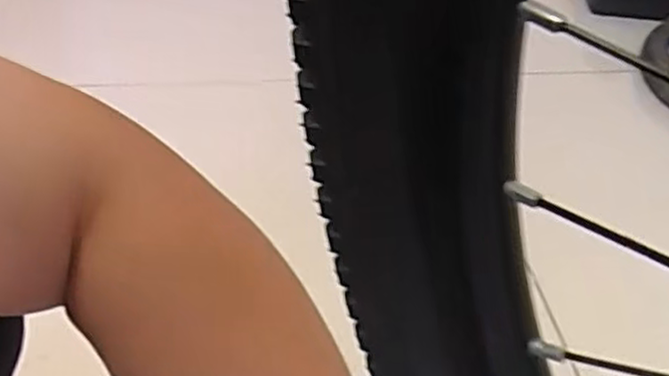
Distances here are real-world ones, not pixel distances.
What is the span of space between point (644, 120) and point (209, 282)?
3.103 feet

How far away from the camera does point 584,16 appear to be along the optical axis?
1391mm

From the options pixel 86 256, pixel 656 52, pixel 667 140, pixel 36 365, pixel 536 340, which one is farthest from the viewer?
pixel 656 52

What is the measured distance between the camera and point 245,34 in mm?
1826

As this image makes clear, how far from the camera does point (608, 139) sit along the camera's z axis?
1.05 m

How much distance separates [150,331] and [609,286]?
0.68 m

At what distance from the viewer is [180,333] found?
0.29 meters

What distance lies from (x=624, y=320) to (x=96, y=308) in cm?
71.9

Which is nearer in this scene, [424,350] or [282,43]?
[424,350]

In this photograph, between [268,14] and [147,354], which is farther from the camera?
[268,14]

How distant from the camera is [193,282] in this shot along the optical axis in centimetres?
27.8

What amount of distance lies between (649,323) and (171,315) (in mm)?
705

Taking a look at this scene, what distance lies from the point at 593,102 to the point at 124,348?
940 mm

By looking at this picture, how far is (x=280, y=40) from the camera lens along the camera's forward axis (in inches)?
64.03

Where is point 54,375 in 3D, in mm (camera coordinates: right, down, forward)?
(-290, 193, 781)

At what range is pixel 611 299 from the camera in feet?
2.74

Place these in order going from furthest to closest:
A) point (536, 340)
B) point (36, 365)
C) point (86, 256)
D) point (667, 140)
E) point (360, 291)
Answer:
1. point (667, 140)
2. point (36, 365)
3. point (86, 256)
4. point (360, 291)
5. point (536, 340)

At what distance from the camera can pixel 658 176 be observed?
1040mm

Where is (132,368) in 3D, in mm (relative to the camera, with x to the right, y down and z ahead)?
(-80, 71, 297)

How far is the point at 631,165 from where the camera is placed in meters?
1.05

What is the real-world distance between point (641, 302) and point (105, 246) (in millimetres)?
721

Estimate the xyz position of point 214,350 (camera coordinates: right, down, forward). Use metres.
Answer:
(-0.047, 0.064, 0.291)

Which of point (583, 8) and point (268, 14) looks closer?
point (583, 8)
